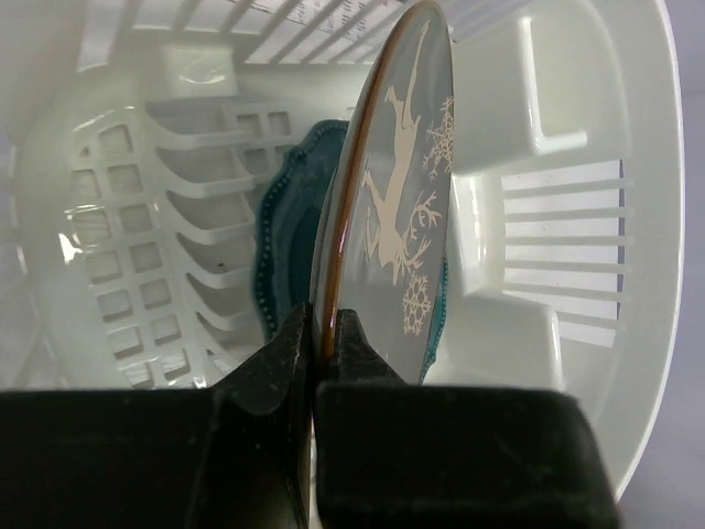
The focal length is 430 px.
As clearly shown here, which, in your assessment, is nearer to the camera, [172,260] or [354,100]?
[172,260]

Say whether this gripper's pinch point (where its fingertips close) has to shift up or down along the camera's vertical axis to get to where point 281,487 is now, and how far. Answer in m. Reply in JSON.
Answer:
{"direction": "down", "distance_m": 0.017}

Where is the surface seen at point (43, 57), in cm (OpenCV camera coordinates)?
(-11.3, -7.9, 16.0)

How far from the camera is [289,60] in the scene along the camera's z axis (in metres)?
0.257

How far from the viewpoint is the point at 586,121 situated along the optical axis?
0.323 m

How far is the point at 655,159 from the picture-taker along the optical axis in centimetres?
30.6

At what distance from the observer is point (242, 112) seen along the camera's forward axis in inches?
10.37

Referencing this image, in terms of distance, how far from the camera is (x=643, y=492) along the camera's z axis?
0.669 meters

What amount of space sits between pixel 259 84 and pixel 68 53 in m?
0.112

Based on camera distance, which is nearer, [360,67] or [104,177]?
[104,177]

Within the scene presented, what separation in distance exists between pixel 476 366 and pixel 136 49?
331 millimetres

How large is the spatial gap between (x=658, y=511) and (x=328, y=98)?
2.563ft

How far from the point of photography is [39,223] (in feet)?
0.677

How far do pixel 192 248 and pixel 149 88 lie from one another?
8.5 centimetres

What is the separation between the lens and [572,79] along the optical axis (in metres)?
0.308

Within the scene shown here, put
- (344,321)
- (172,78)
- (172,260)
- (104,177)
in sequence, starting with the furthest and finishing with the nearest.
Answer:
(172,260)
(104,177)
(172,78)
(344,321)

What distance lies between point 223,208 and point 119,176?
59mm

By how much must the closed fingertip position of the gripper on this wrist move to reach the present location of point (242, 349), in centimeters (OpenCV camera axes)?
(-5.2, 2.9, 9.4)

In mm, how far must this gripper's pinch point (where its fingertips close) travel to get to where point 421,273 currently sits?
74

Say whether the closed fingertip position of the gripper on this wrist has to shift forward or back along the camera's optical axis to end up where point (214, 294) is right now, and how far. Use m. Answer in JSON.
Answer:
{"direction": "forward", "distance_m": 0.089}

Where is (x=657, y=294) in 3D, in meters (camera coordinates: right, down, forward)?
(0.229, 0.019, 0.313)

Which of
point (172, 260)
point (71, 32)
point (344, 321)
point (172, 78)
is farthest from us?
point (172, 260)

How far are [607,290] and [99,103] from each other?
0.367 meters

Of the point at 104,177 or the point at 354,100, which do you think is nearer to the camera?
the point at 104,177

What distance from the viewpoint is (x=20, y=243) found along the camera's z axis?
0.202 meters

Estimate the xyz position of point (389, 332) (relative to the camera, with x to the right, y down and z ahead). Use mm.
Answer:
(19, 27, 187)

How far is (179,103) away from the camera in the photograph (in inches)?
8.46
